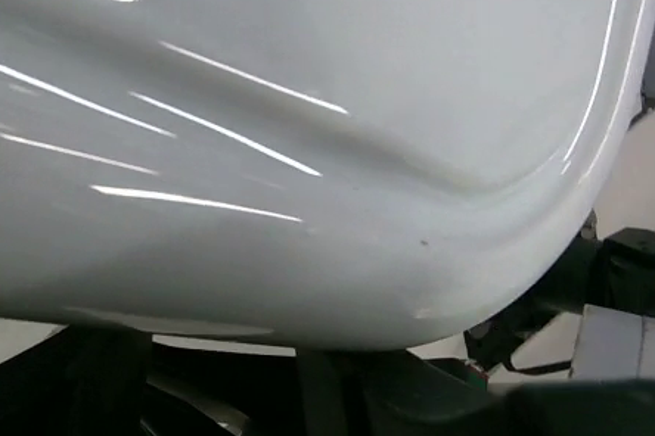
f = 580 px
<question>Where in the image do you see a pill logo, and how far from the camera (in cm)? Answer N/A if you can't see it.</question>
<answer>N/A</answer>
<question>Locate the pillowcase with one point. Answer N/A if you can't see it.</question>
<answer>N/A</answer>
<question>Fingertips: closer than 4 centimeters to the glossy white shell at (211, 81)? True or false? Answer N/A if you can't see it.</question>
<answer>false</answer>
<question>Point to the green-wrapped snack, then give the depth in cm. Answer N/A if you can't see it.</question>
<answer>N/A</answer>
